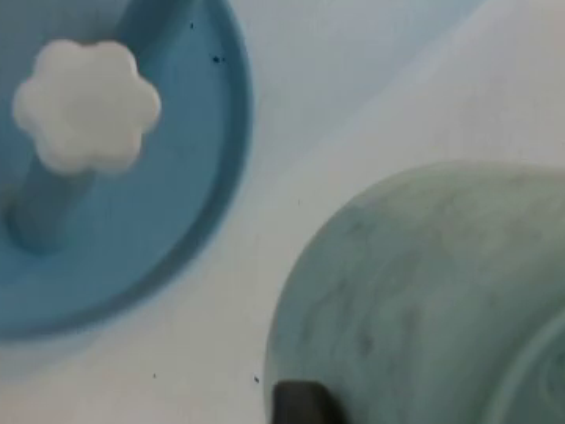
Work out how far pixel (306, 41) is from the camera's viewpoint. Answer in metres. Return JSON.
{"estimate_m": 0.406}
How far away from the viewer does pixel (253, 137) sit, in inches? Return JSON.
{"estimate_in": 15.3}
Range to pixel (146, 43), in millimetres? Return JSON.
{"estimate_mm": 339}
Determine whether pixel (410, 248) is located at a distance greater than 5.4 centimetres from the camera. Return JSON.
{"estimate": true}
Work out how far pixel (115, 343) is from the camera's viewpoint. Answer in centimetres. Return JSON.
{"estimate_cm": 35.3}
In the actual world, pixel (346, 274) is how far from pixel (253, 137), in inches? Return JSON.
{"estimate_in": 10.5}
